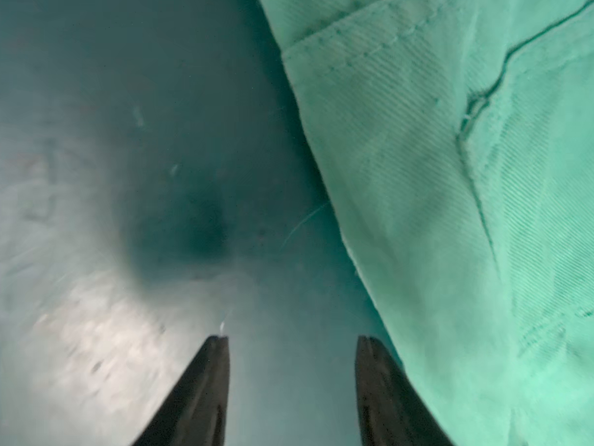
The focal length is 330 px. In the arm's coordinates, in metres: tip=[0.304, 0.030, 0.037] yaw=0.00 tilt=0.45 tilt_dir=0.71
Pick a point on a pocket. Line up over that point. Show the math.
Pocket: at (542, 39)
Going straight down, the gripper lands at: (274, 315)
Error right in the image ≈ 0.090 m
Error up in the image ≈ 0.088 m
Image right, in the arm's axes = (cos(yaw), sin(yaw)) = (cos(0.00), sin(0.00)) = (1.000, 0.000)
Image up, in the arm's axes = (-sin(yaw), cos(yaw)) = (0.000, 1.000)
Move = error right * image right + error up * image up = 0.090 * (1.000, 0.000) + 0.088 * (0.000, 1.000) = (0.090, 0.088) m
Target = tip + move = (0.304, 0.030) + (0.090, 0.088) = (0.394, 0.118) m
Distance to move = sqrt(0.090^2 + 0.088^2) = 0.126 m
Lined up already (within 0.02 m)? 0.126 >= 0.02, so no
